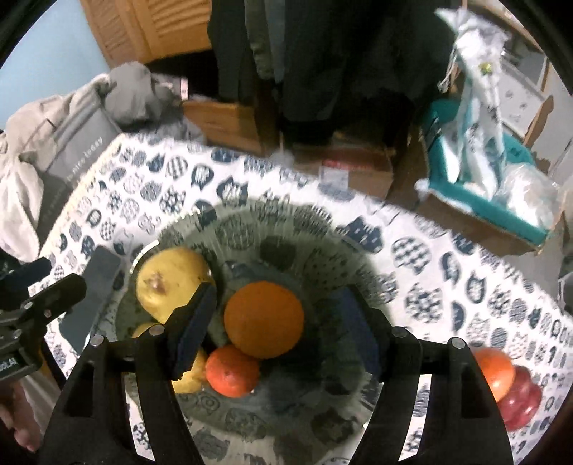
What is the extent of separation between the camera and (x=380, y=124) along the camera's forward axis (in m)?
0.46

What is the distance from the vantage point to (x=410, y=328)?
0.15 metres

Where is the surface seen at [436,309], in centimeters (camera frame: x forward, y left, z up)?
(15.1, -14.3, -7.0)

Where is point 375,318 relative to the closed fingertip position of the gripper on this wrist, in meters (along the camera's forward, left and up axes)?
(-0.049, -0.040, 0.000)

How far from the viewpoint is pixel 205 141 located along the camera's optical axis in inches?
30.44

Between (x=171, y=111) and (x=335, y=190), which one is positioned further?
(x=171, y=111)

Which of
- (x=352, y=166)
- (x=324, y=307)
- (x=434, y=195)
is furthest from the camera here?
(x=352, y=166)

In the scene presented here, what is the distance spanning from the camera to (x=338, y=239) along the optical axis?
19.7 cm

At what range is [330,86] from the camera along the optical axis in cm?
32.2

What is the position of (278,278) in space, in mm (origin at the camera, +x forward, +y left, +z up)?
(212, -1, -46)

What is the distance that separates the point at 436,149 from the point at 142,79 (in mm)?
778

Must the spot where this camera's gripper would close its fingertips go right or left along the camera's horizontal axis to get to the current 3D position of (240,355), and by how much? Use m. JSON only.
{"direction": "left", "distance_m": 0.029}

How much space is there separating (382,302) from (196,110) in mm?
802

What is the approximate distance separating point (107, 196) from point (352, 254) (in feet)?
1.24

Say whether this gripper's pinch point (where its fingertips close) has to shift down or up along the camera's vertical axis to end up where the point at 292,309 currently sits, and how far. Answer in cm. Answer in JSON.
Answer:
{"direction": "down", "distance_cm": 2.0}

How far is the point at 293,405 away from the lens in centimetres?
15.1

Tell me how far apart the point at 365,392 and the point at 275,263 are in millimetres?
151

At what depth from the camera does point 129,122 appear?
507 millimetres

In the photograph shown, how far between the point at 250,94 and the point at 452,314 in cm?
51.7

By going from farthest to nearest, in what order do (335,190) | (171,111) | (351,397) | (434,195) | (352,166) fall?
(171,111)
(352,166)
(434,195)
(335,190)
(351,397)

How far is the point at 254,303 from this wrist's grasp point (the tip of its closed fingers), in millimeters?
33

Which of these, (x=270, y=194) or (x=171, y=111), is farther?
(x=171, y=111)

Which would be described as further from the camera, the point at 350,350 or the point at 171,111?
the point at 171,111

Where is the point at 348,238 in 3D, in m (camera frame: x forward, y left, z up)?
(0.197, -0.066, -0.006)

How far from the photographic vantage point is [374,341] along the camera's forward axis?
0.07 metres

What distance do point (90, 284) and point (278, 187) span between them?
11.56 inches

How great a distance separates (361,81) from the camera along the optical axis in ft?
1.14
